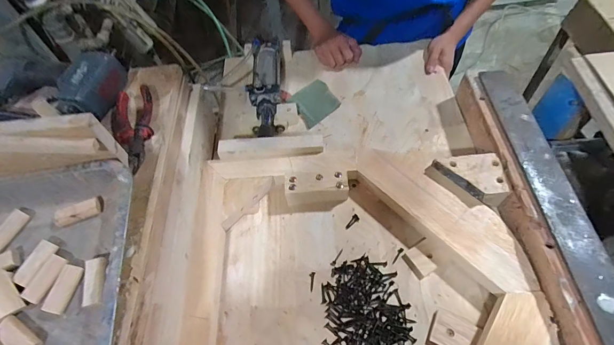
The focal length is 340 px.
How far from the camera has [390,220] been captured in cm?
56.4

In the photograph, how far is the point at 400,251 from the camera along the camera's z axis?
21.17 inches

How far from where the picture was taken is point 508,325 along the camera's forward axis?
1.435 feet

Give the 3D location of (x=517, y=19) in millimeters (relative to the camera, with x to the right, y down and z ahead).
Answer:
(1265, -919, 2033)

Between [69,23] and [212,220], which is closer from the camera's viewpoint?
[212,220]

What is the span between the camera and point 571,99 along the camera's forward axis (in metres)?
0.542

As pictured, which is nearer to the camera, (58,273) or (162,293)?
(58,273)

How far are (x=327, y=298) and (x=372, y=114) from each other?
0.372 m

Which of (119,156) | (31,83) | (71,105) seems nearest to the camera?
(119,156)

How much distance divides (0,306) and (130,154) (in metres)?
0.216

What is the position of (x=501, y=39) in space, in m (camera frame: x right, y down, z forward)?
(1.159, -0.793, 2.015)

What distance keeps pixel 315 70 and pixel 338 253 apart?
42.6 centimetres

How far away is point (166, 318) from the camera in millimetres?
435

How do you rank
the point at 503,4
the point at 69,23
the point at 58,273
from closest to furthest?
the point at 58,273, the point at 69,23, the point at 503,4

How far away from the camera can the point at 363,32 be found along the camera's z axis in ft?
2.582

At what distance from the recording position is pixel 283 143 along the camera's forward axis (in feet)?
1.959

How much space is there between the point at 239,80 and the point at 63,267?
490 millimetres

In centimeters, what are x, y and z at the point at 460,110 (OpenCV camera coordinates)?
(30.2, -12.3, 66.7)

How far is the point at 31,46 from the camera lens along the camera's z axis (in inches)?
33.00

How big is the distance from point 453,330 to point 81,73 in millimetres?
642

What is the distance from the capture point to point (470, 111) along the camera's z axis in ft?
2.082

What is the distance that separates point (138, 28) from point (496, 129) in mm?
1021

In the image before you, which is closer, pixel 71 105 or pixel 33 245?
pixel 33 245
